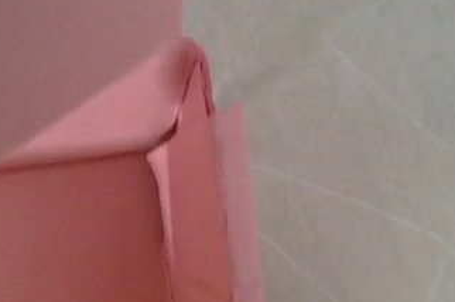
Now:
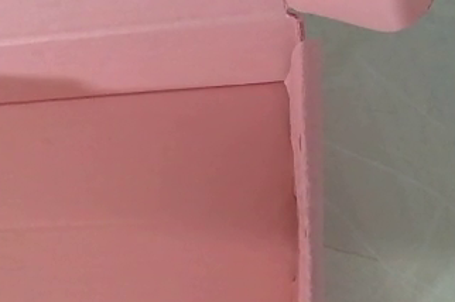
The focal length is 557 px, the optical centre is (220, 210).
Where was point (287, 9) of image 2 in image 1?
moved
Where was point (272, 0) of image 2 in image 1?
moved
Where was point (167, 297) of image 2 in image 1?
out of view
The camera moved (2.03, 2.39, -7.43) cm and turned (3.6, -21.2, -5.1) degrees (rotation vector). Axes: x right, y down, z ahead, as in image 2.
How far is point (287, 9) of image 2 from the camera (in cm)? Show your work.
Match in image 1: it moved, so can't triangulate
Depth ≈ 12.7 cm
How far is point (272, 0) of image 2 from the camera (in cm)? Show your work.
Match in image 1: it moved, so can't triangulate
Depth ≈ 12.6 cm
